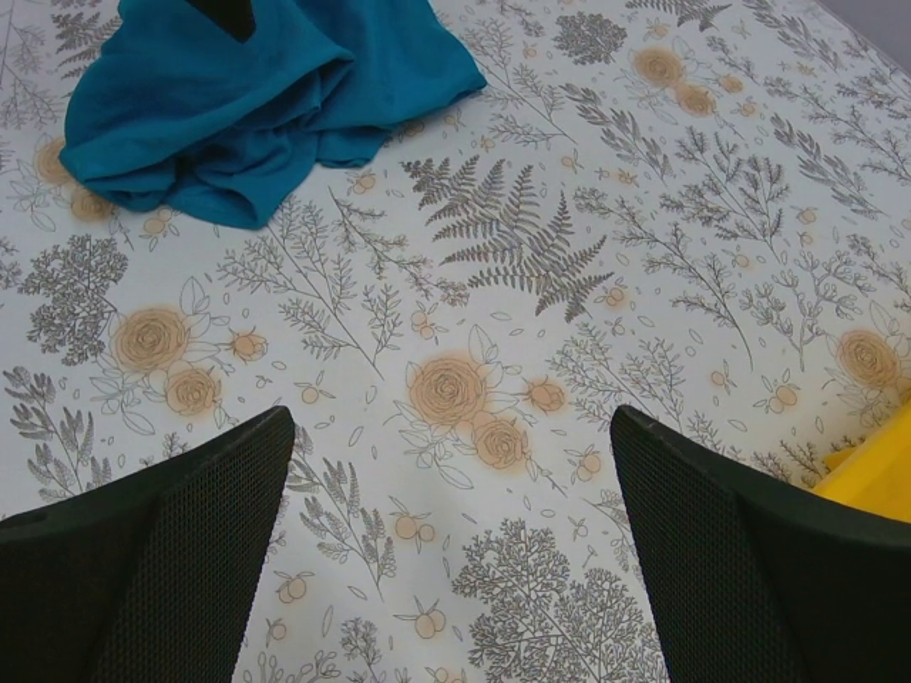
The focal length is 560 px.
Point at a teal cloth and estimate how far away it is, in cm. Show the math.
Location: (191, 120)
Endpoints: (67, 113), (426, 113)
Apparent span = 426 - 67 = 359 px
Physical span ≈ 20.8 cm
Distance = focal length · physical span / apparent span = 560 · 20.8 / 359 = 32.4 cm
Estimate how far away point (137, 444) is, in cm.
29.3
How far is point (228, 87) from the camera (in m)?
0.306
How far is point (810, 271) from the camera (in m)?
0.370
